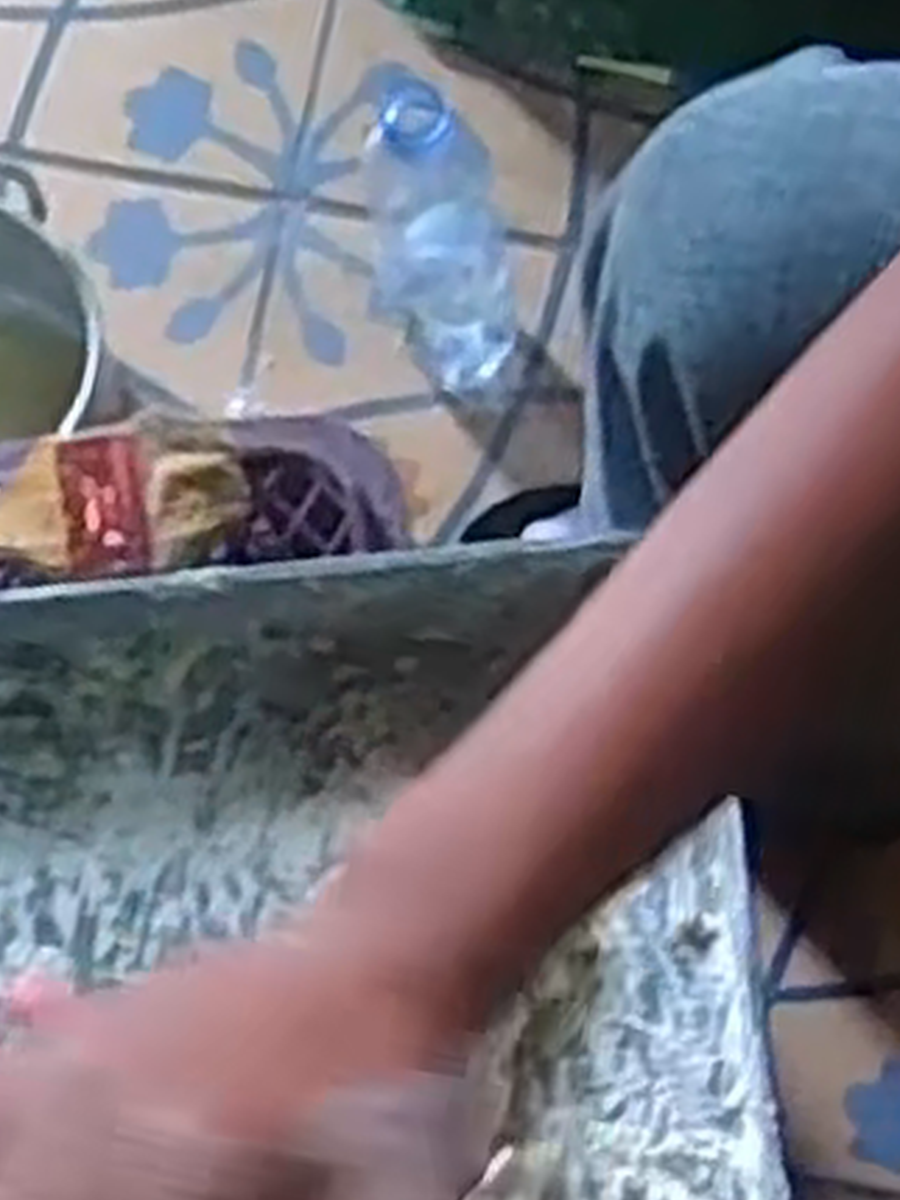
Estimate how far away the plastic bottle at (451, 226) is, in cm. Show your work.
Edges: (413, 85), (467, 405)
True size ≈ 16.6 cm
Size in pixels = √((467 - 413)² + (405 - 85)²) = 325 px
Focal length ≈ 1810 px
Depth = focal length × true size / size in pixels = 1810 × 16.6 / 325 = 92.4 cm
